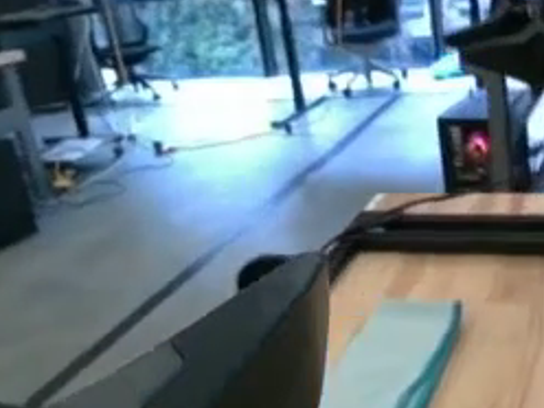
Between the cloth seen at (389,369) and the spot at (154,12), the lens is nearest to the cloth seen at (389,369).
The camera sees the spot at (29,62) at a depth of 15.7 feet.
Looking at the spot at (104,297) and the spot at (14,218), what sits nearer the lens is the spot at (104,297).
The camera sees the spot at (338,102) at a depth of 17.0 feet.
